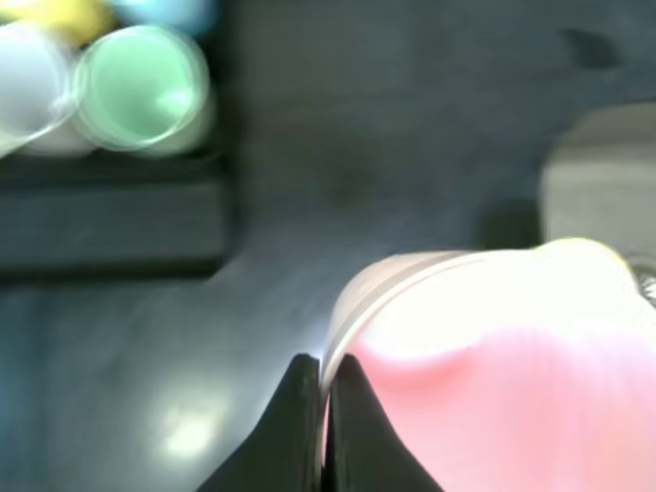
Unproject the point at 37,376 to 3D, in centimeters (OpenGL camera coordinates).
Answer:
(-24.0, -10.8, -34.9)

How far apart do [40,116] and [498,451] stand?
32.4cm

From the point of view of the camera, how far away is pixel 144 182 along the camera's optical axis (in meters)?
0.362

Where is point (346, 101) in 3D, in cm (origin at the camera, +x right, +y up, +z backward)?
(1.5, 12.3, -37.7)

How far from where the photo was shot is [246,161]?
0.368 metres

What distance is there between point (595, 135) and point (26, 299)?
502 millimetres

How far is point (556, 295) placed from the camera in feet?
0.359

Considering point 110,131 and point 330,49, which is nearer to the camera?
point 110,131

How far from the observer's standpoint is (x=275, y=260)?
1.203 feet

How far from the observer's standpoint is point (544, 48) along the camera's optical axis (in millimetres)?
394

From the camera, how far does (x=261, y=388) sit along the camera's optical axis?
1.184 ft

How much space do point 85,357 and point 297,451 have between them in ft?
1.158

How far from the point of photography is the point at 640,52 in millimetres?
401

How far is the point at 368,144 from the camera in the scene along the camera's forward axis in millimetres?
377

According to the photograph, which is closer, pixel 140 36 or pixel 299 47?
pixel 140 36

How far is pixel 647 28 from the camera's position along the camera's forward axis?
0.403m

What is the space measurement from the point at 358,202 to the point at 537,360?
26.6 cm

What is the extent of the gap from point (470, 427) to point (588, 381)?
0.101 feet

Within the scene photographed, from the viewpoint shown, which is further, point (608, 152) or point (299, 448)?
point (608, 152)

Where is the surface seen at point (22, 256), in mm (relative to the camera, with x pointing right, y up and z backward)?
(-255, -8, -353)

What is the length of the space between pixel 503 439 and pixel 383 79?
326 mm

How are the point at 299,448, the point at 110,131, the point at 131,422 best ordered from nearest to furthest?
the point at 299,448, the point at 110,131, the point at 131,422

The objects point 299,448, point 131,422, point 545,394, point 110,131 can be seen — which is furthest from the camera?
point 131,422
